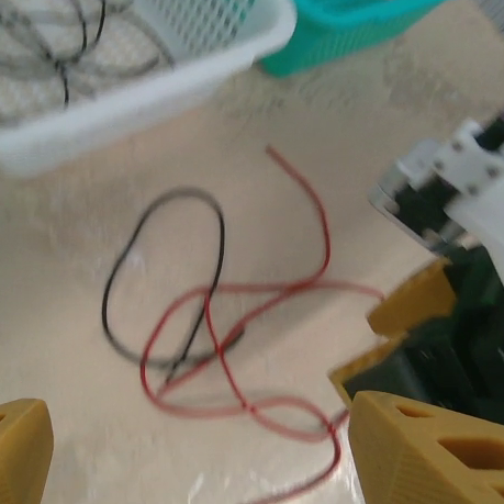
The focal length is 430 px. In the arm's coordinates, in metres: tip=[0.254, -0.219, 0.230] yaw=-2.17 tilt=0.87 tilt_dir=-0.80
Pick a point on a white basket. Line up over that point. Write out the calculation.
White basket: at (191, 24)
Where the gripper would land: (120, 427)
Gap right in the image ≈ 0.034 m
Gap up in the image ≈ 0.331 m
Image right, in the arm's axes = (cos(yaw), sin(yaw)) = (cos(-2.17), sin(-2.17)) = (-0.564, -0.826)
Image up, in the arm's axes = (-sin(yaw), cos(yaw)) = (0.826, -0.564)
Move = gap right * image right + gap up * image up = 0.034 * (-0.564, -0.826) + 0.331 * (0.826, -0.564) = (0.254, -0.215) m
New position = tip + move = (0.254, -0.219) + (0.254, -0.215) = (0.508, -0.434) m
Length of the move = sqrt(0.254^2 + (-0.215)^2) = 0.333 m
Already lined up (within 0.02 m)? 0.333 >= 0.02, so no
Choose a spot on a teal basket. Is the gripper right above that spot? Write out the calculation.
Teal basket: at (337, 26)
Where the gripper would land: (120, 427)
Gap right in the image ≈ 0.132 m
Gap up in the image ≈ 0.277 m
Image right, in the arm's axes = (cos(yaw), sin(yaw)) = (cos(-2.17), sin(-2.17)) = (-0.564, -0.826)
Image up, in the arm's axes = (-sin(yaw), cos(yaw)) = (0.826, -0.564)
Move = gap right * image right + gap up * image up = 0.132 * (-0.564, -0.826) + 0.277 * (0.826, -0.564) = (0.154, -0.265) m
New position = tip + move = (0.254, -0.219) + (0.154, -0.265) = (0.408, -0.484) m
Length of the move = sqrt(0.154^2 + (-0.265)^2) = 0.306 m
Lined up (within 0.02 m)? 0.306 >= 0.02, so no
